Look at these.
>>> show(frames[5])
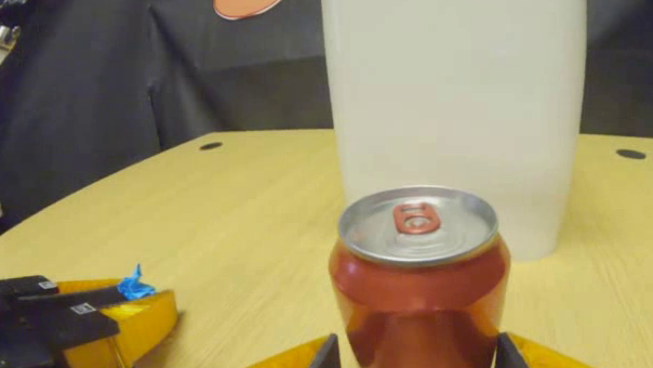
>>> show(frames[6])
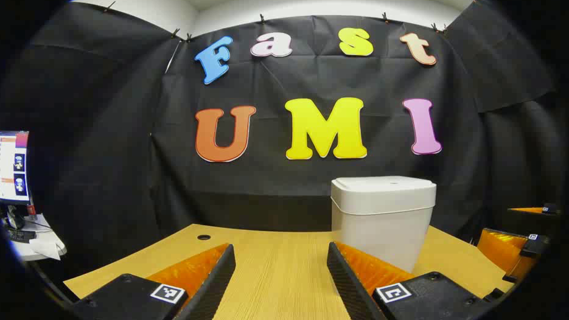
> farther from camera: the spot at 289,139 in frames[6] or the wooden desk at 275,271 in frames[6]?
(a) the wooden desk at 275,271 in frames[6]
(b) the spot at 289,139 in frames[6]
(b)
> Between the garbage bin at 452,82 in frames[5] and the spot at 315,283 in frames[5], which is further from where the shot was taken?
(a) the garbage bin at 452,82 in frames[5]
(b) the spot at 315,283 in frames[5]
(b)
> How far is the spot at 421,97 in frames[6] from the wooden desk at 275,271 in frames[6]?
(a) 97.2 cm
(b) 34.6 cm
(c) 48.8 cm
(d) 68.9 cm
(a)
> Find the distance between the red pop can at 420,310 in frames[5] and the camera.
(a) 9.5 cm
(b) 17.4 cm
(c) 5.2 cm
(a)
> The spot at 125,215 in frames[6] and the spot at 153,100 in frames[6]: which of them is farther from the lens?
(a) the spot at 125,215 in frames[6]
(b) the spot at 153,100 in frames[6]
(b)
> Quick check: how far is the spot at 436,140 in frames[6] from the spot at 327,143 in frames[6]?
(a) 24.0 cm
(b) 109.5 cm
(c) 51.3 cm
(c)
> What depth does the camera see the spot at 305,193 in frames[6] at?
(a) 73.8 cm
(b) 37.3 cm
(a)
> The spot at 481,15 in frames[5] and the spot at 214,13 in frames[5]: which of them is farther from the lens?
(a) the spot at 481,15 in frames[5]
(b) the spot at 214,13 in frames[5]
(b)
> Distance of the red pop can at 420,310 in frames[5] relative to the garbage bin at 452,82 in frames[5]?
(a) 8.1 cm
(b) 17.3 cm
(b)
